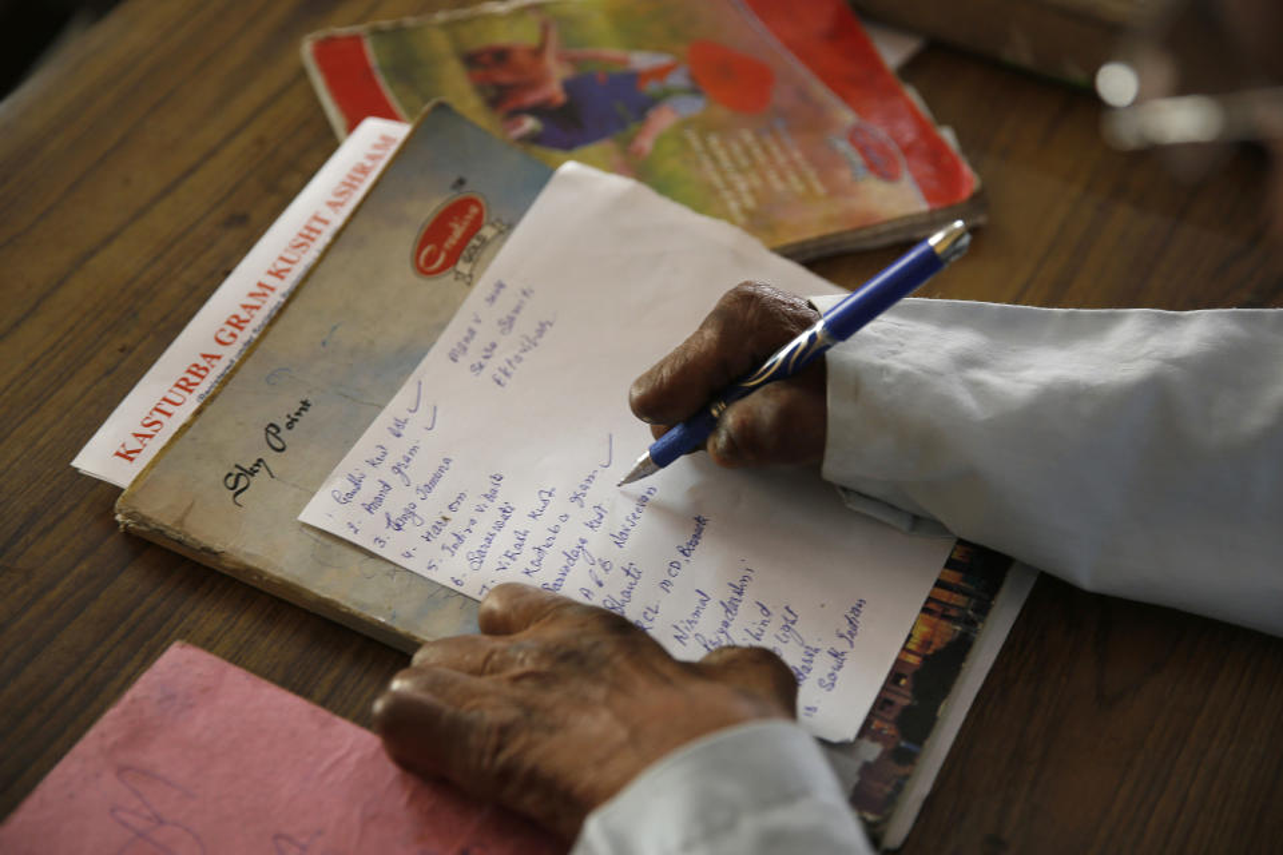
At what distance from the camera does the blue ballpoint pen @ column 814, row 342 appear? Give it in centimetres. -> 45.2
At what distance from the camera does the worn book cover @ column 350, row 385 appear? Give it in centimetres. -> 50.5
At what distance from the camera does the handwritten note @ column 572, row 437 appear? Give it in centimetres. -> 49.6
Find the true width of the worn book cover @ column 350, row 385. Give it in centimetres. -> 17.1
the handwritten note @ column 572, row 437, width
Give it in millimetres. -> 148
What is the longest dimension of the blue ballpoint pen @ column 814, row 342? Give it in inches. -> 5.1
